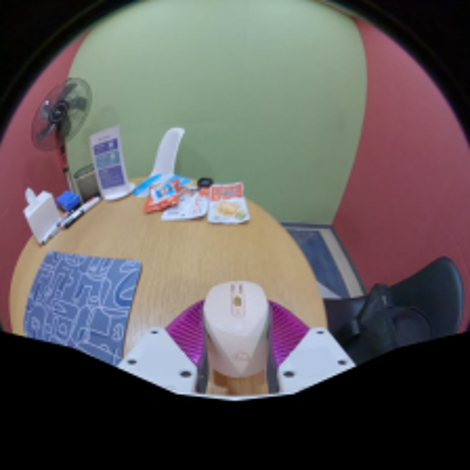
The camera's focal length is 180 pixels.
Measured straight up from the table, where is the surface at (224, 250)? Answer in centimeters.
0.0 cm
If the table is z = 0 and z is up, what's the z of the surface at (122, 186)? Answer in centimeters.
3.2 cm
